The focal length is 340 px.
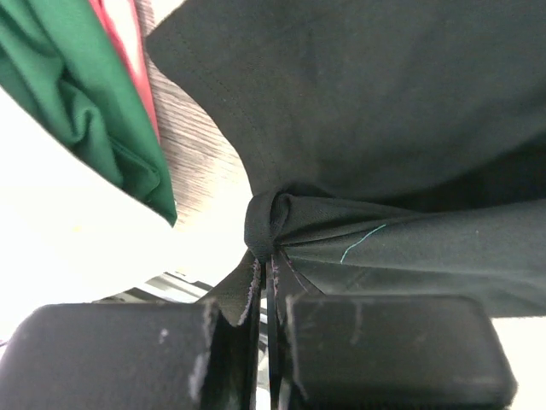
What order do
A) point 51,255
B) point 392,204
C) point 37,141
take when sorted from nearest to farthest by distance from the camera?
1. point 37,141
2. point 51,255
3. point 392,204

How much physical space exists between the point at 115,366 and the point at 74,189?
15.0cm

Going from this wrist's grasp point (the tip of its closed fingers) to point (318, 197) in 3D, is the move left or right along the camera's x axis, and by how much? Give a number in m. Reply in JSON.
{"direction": "right", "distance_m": 0.028}

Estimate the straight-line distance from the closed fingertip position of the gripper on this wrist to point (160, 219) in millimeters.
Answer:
64

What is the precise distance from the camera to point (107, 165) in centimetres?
16.6

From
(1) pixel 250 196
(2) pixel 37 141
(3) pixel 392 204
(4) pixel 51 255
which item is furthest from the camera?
(1) pixel 250 196

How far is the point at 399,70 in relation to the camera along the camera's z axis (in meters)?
0.153

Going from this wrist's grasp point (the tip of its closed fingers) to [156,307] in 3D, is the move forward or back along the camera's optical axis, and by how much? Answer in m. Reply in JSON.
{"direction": "back", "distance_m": 0.115}

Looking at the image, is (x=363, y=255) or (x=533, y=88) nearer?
(x=533, y=88)

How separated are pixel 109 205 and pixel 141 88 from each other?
67 millimetres

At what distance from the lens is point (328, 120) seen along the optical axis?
17.8 centimetres

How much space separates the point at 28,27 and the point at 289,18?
0.113 m

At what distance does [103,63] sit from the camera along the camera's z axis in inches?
6.32

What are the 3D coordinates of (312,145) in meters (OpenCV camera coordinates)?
(0.022, -0.035, 0.189)

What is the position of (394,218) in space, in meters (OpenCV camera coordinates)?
(0.066, 0.006, 0.182)

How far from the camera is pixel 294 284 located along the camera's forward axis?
0.096m

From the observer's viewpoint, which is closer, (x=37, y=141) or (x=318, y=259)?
(x=37, y=141)

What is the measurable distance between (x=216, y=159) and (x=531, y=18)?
166 millimetres

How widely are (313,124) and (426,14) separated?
0.230 feet

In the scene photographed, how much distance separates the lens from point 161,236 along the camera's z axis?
0.181 metres

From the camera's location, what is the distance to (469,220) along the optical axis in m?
0.167

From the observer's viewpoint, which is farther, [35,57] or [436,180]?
[436,180]

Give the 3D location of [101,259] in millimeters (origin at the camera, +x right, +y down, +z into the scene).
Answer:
(-90, 27, 174)

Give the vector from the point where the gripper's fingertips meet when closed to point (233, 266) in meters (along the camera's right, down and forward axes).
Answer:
(-0.029, 0.030, 0.123)

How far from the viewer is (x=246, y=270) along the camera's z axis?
4.29 inches

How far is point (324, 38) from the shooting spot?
0.153m

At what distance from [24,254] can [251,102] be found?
0.449 ft
